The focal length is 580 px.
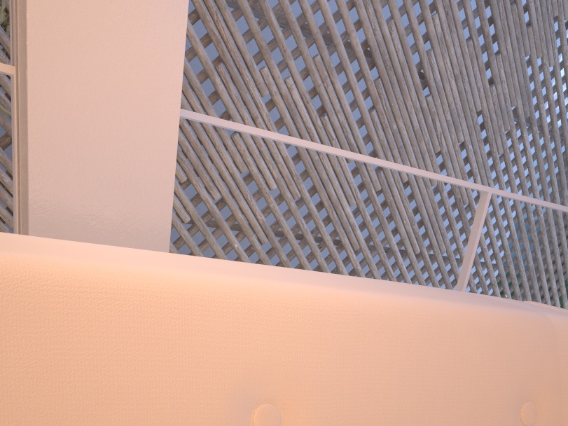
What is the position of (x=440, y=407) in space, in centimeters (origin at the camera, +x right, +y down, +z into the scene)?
(11, 13, 40)

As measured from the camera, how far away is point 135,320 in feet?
1.03

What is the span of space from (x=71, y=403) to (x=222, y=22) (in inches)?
91.2

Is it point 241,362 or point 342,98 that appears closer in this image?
point 241,362

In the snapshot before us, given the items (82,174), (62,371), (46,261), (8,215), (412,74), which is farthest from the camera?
(412,74)

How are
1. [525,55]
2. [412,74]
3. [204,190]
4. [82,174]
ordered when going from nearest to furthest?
[82,174] < [204,190] < [412,74] < [525,55]

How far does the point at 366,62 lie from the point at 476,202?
107 centimetres

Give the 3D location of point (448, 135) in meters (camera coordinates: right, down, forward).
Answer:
(0.81, -0.35, 3.19)

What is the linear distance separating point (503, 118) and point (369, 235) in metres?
0.96

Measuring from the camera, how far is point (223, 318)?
0.34 m

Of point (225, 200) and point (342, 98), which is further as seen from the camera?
point (342, 98)

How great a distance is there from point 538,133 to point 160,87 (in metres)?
3.27

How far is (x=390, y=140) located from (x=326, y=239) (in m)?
0.54

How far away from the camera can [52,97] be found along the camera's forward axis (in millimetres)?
648

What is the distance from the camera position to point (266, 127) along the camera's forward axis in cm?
262

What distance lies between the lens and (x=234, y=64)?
8.35ft

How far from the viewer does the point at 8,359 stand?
28cm

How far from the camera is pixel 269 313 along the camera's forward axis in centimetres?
35

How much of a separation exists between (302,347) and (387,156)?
2.70 meters

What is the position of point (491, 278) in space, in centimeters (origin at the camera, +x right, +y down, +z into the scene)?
(124, 36, 357)

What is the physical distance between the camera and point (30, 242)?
1.17 feet

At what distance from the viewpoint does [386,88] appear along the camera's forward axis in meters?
2.95

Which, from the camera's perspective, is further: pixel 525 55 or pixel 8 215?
pixel 525 55
